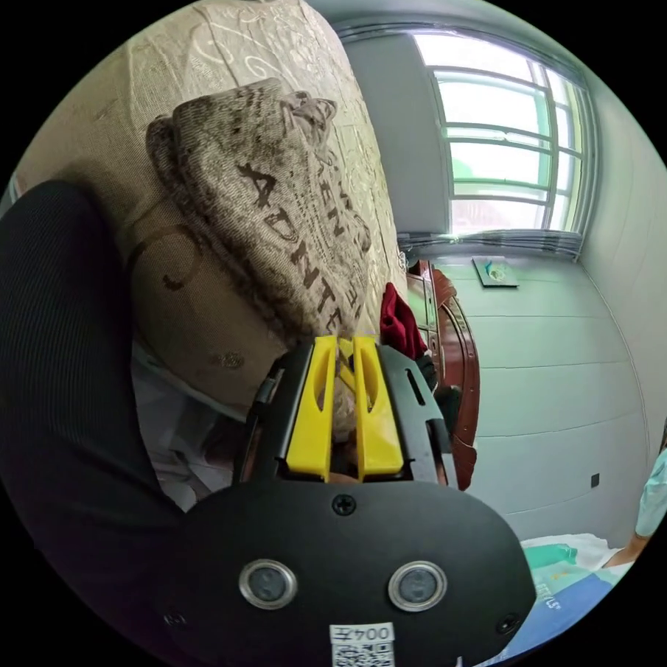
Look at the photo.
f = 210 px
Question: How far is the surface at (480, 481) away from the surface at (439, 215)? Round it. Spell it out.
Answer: Two hundred eighty-five centimetres.

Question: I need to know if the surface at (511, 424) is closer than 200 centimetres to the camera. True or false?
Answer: True.

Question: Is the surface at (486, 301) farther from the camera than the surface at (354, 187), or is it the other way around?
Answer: The surface at (486, 301).

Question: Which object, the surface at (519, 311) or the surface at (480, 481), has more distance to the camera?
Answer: The surface at (519, 311).

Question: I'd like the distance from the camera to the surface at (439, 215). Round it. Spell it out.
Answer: Two hundred nineteen centimetres.

